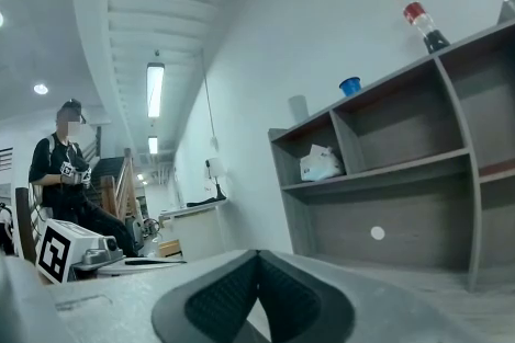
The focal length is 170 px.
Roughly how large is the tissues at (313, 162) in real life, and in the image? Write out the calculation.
Real span: about 13.8 cm
Edge pixels: (299, 167), (335, 157)
Span in the image = sqrt((335 - 299)^2 + (167 - 157)^2) = 37 px
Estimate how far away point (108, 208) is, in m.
1.608
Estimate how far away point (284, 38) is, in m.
0.734
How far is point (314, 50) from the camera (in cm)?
61.1
